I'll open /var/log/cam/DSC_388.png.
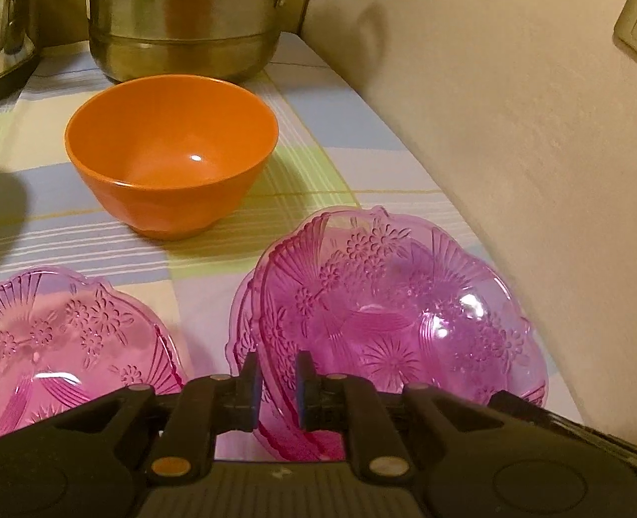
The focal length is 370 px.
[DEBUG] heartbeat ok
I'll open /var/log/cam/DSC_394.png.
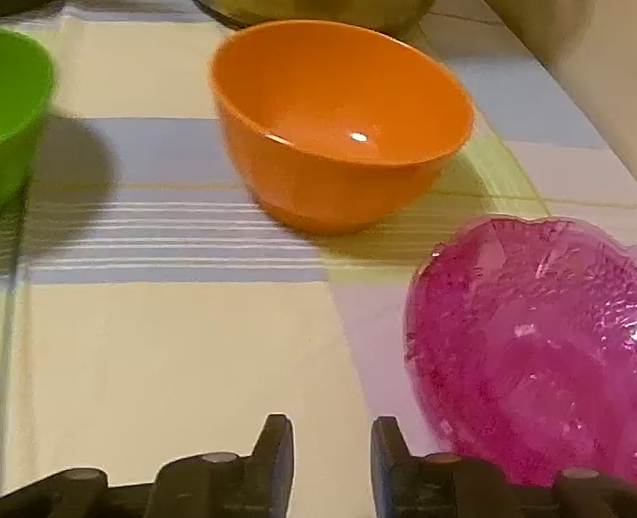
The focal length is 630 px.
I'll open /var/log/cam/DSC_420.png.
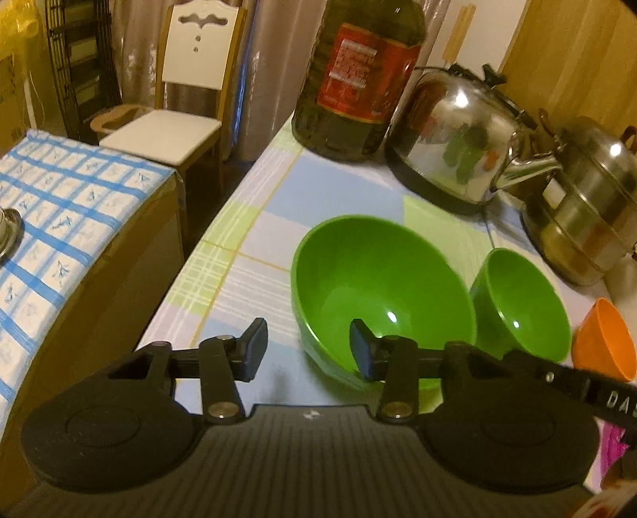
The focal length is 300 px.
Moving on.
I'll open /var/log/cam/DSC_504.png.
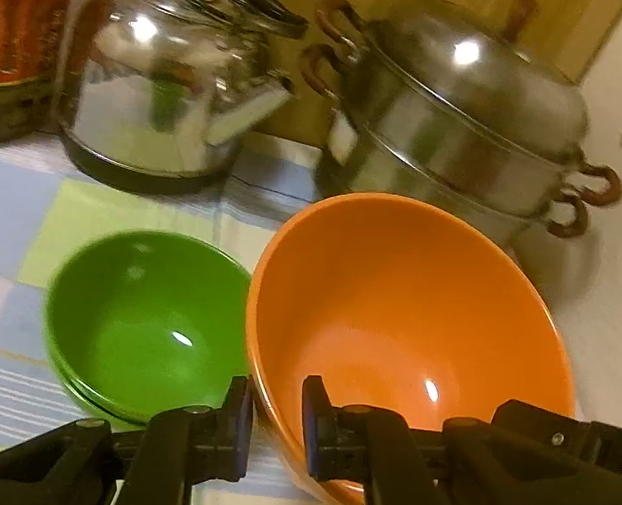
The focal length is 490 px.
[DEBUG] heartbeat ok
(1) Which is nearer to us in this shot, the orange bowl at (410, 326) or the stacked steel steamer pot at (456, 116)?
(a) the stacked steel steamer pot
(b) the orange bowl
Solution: (b) the orange bowl
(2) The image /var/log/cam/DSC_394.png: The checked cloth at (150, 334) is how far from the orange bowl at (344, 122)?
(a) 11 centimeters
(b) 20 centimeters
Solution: (b) 20 centimeters
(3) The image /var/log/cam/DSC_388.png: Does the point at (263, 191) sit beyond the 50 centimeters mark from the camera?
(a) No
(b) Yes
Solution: (a) No
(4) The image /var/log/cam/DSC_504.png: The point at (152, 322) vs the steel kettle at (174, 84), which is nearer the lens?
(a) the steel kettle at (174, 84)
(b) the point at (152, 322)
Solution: (b) the point at (152, 322)
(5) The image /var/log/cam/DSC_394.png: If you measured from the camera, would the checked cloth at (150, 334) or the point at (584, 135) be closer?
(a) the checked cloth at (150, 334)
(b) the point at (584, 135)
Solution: (a) the checked cloth at (150, 334)
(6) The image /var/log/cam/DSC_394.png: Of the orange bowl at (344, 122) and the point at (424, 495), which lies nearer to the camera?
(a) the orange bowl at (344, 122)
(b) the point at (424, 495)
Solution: (b) the point at (424, 495)
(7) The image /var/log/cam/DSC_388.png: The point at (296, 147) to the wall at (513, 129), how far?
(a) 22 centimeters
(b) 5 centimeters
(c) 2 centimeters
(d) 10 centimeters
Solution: (a) 22 centimeters
